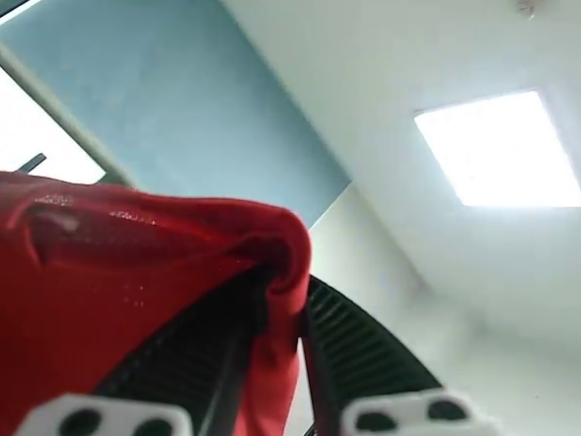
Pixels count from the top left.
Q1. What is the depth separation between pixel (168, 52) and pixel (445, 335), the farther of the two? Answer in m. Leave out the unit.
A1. 0.60

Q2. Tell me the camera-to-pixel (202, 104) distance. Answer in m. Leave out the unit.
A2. 1.86

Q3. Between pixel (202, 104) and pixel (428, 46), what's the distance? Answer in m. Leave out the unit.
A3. 0.97

